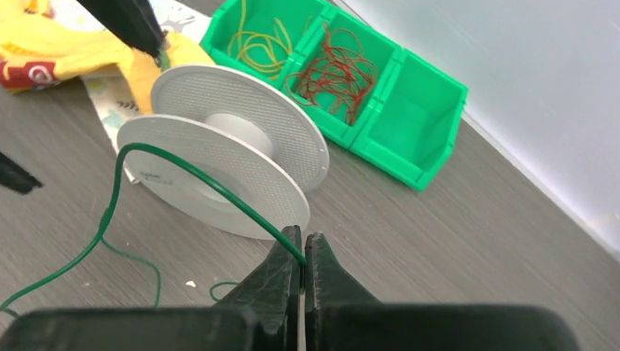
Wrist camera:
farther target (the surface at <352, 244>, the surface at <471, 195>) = The surface at <471, 195>.
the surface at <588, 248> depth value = 658 millimetres.
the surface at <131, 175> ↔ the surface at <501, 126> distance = 597 millimetres.
